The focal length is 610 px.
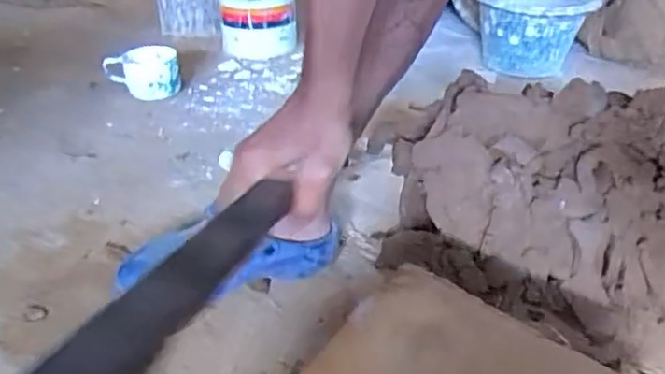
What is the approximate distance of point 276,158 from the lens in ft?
1.57

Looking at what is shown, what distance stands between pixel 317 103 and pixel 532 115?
0.28m

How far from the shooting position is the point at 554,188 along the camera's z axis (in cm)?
64.3

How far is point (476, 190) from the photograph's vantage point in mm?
676

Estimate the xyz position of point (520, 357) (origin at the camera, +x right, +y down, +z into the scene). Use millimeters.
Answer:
(146, 132, 474)

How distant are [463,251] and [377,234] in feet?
0.45

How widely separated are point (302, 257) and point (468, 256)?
191 mm

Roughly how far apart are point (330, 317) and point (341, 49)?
313mm

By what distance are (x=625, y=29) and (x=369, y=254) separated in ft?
3.00

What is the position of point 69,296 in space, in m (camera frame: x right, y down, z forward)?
(-0.302, 0.126, 0.702)

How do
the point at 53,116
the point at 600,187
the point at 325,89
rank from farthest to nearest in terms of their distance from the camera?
the point at 53,116 > the point at 600,187 > the point at 325,89

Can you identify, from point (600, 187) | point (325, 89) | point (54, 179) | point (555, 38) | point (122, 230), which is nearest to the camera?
point (325, 89)

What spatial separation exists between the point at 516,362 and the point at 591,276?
22.3 centimetres

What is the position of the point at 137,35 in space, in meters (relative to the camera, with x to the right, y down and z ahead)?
(-0.505, -0.394, 1.587)

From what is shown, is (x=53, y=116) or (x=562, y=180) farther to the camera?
(x=53, y=116)

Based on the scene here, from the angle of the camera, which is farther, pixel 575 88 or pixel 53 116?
pixel 53 116

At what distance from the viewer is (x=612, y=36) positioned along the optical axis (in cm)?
133.4

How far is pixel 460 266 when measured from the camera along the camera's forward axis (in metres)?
0.71

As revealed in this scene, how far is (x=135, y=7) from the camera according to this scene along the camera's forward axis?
161.3 centimetres

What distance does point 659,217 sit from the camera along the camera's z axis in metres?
0.64

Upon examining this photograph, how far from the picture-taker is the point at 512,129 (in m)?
0.66

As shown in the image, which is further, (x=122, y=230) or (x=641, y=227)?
(x=122, y=230)

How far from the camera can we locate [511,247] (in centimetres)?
66.6
